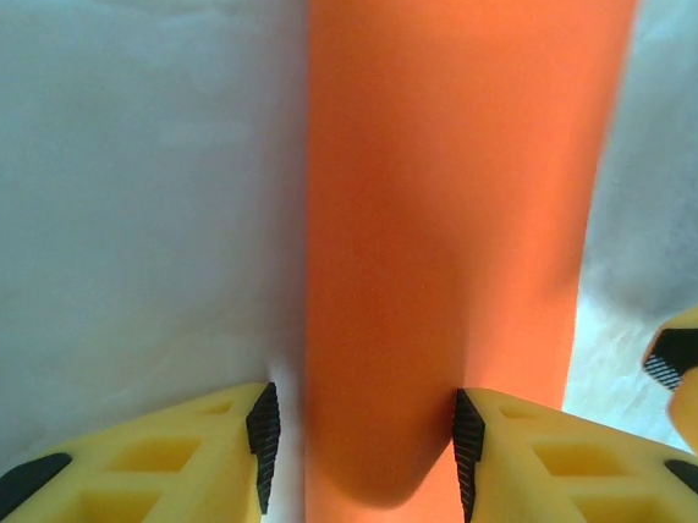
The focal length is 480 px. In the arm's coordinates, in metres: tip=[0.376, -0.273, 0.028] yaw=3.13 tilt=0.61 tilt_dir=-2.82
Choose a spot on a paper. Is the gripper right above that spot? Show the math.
Paper: at (457, 181)
Going straight down, the gripper lands at: (347, 391)
Error right in the image: about 0.026 m
Error up in the image: about 0.042 m
Image right, in the arm's axes = (cos(yaw), sin(yaw)) = (cos(3.13), sin(3.13)) = (-1.000, 0.012)
Image up, in the arm's axes = (-sin(yaw), cos(yaw)) = (-0.012, -1.000)
Move = error right * image right + error up * image up = 0.026 * (-1.000, 0.012) + 0.042 * (-0.012, -1.000) = (-0.027, -0.042) m
New position = tip + move = (0.376, -0.273) + (-0.027, -0.042) = (0.349, -0.315) m
Length of the move = sqrt((-0.027)^2 + (-0.042)^2) = 0.050 m
Lined up (within 0.02 m)? 0.050 >= 0.02, so no
